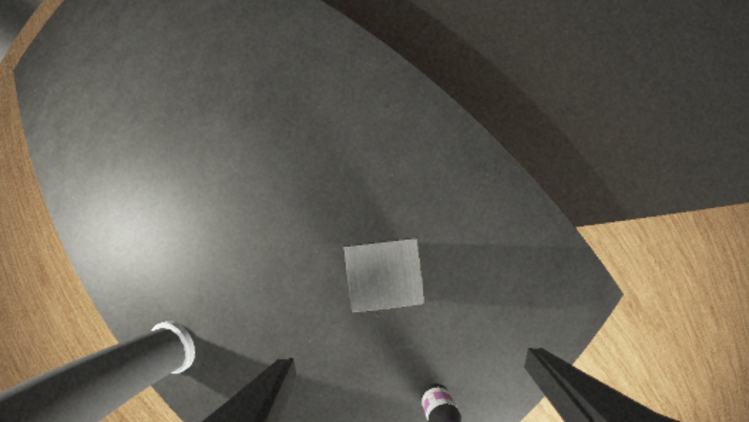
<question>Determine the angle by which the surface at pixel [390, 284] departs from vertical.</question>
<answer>90 degrees.</answer>
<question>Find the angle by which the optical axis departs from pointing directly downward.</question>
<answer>7 degrees.</answer>
